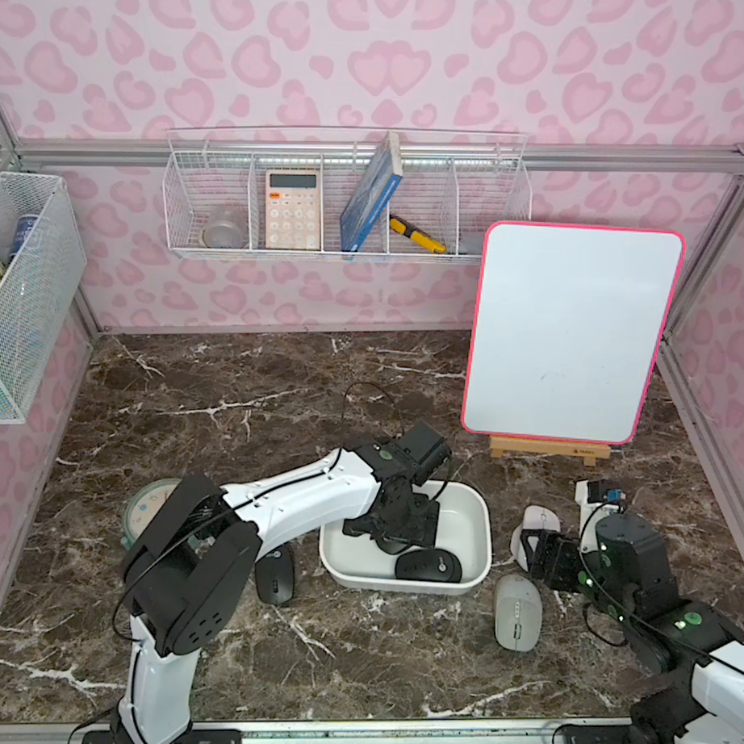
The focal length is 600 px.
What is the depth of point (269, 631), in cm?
85.5
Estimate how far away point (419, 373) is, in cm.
116.0
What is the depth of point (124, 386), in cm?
115.3
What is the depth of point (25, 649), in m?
0.84
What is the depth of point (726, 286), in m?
1.10
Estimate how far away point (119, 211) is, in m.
1.07
